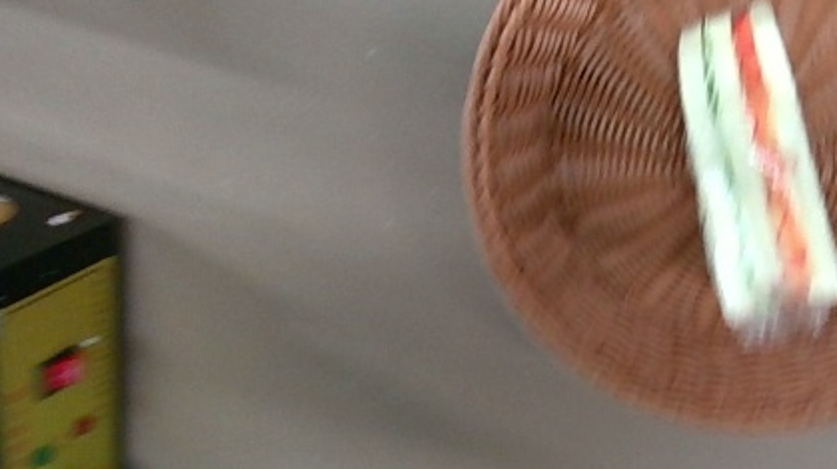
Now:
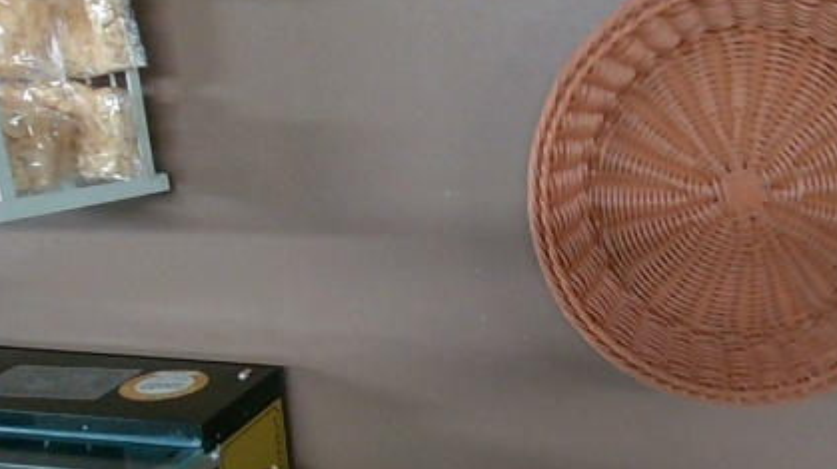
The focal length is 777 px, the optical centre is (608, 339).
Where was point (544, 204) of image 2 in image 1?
[488, 108]
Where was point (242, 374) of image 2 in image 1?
[57, 218]
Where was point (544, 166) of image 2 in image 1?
[498, 57]
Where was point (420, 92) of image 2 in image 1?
out of view
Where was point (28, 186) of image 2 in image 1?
out of view
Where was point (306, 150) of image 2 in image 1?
out of view
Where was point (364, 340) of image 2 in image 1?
[233, 210]
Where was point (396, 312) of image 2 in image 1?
[279, 187]
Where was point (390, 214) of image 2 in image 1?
[290, 58]
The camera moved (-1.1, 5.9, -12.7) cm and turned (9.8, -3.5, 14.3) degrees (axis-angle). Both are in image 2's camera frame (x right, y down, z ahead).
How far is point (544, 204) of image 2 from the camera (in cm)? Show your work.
Match in image 1: (488, 108)
Lens distortion: small
With the camera's turn undone = (488, 108) rotated by (-9.8, 3.5, -14.3) degrees = (504, 276)
Parallax in y = 276 - 204 = 72 px
Pixels from centre = 276 - 339 = -63 px
Depth = (focal length × move down - pixels from centre × move ahead) / parallax = (777 × 5.9 - (-63) × (-12.7)) / 72 = (4584.3 - 800.1) / 72 = 3784.2 / 72 = 52.6 cm
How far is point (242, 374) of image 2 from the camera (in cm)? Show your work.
Match in image 1: (57, 218)
Lens distortion: small
With the camera's turn undone = (57, 218) rotated by (-9.8, 3.5, -14.3) degrees = (128, 481)
Parallax in x = 128 - 242 = -114 px
Pixels from centre = 128 - 608 = -480 px
Depth = (focal length × move right - pixels from centre × move ahead) / parallax = (777 × (-1.1) - (-480) × (-12.7)) / (-114) = (-854.7 - 6096) / (-114) = -6950.7 / (-114) = 61.0 cm
